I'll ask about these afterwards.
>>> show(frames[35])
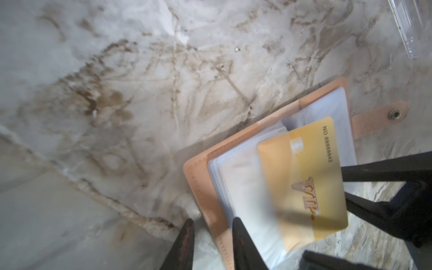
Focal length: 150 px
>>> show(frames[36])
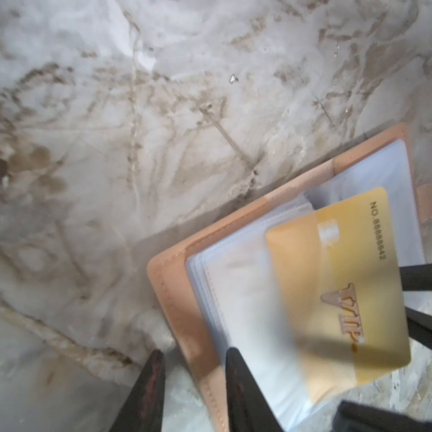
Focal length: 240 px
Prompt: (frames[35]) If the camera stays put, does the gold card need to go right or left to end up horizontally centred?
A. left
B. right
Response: A

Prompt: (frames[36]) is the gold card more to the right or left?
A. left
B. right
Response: B

